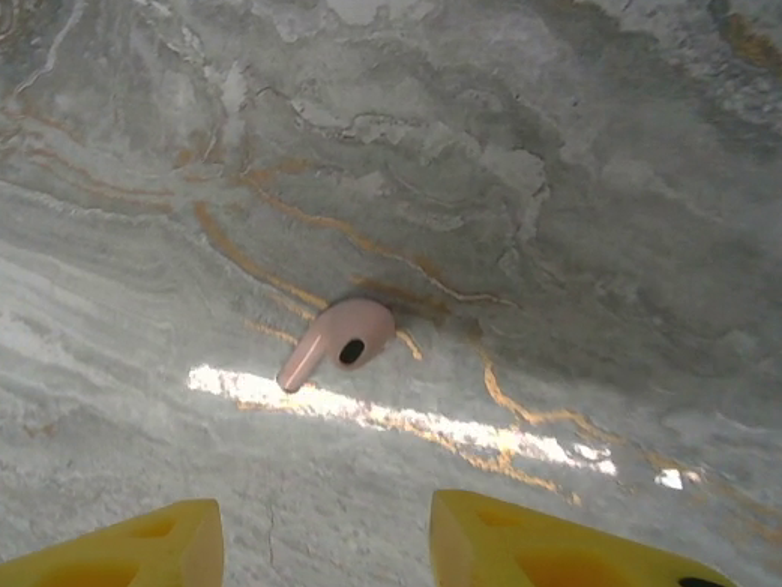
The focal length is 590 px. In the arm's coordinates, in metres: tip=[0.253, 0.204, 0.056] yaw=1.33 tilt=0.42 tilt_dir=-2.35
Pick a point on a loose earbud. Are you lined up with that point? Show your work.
Loose earbud: pixel (338, 340)
Where the gripper would land: (391, 415)
Gap right in the image: about -0.007 m
Gap up in the image: about 0.021 m
Image right, in the arm's axes = (cos(yaw), sin(yaw)) = (cos(1.33), sin(1.33)) = (0.238, 0.971)
Image up, in the arm's axes = (-sin(yaw), cos(yaw)) = (-0.971, 0.238)
Move = gap right * image right + gap up * image up = -0.007 * (0.238, 0.971) + 0.021 * (-0.971, 0.238) = (-0.022, -0.002) m
Target = tip + move = (0.253, 0.204) + (-0.022, -0.002) = (0.231, 0.202) m
Distance to move = sqrt((-0.022)^2 + (-0.002)^2) = 0.022 m
Lined up (within 0.02 m)? 0.022 >= 0.02, so no
